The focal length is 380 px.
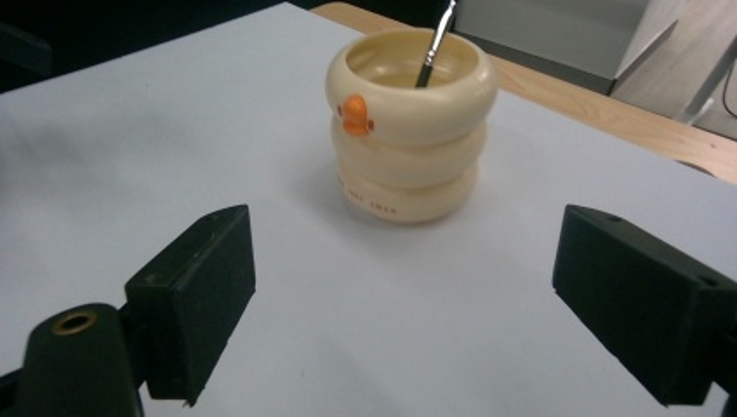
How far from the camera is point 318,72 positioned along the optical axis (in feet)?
1.366

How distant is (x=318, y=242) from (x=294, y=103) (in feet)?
0.592

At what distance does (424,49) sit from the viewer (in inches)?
10.01

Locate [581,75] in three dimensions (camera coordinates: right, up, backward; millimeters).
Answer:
(864, 536, -1518)

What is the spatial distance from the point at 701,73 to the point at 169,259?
2.196 meters

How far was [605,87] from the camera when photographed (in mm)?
1478

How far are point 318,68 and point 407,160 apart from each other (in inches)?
10.02

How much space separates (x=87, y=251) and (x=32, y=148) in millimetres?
160

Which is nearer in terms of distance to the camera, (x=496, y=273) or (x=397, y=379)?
(x=397, y=379)

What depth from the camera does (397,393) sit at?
0.189 m

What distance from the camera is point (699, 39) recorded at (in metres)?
1.816

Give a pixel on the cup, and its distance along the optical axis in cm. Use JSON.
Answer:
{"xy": [409, 129], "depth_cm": 19.8}

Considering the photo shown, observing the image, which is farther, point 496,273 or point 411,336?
point 496,273

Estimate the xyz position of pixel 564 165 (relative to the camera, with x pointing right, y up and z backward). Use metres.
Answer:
(0.154, 0.033, -0.296)

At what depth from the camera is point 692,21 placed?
1.946 metres

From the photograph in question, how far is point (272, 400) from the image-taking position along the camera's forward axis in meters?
0.188

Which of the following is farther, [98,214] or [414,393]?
[98,214]

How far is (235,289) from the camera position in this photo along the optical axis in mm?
86
